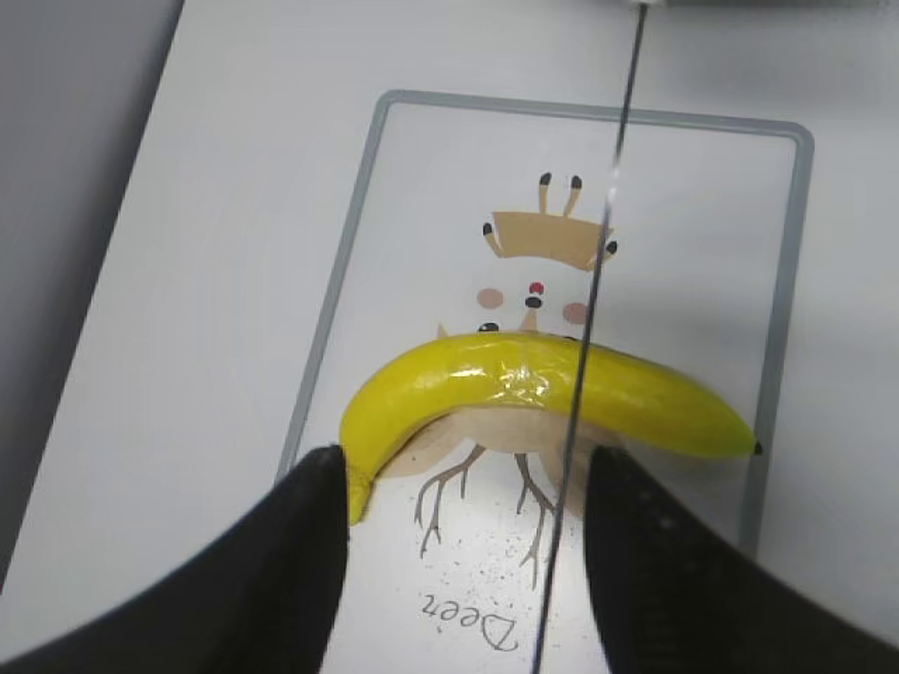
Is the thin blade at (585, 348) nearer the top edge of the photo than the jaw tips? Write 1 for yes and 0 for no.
1.
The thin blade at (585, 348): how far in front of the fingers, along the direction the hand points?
Approximately 0.176 metres.
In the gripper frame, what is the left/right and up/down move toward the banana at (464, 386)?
Right 0.001 metres, down 0.063 metres.
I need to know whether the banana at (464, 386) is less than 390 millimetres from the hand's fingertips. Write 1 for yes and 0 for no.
1
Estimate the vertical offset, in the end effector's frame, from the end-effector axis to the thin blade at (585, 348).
Down 0.048 metres.
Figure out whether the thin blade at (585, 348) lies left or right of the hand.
Right.
